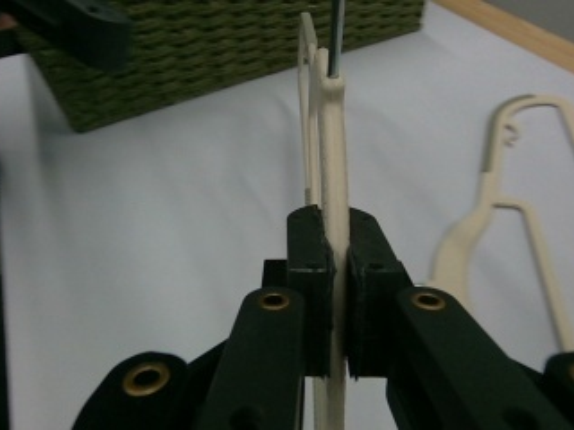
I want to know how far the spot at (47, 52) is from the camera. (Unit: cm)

About 29 centimeters

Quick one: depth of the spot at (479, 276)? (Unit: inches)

About 9 inches

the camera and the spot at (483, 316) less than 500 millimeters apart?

Yep

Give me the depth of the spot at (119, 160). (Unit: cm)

About 31 centimeters

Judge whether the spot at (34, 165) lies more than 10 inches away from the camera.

Yep

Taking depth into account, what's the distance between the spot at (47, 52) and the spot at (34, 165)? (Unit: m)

About 0.09 meters

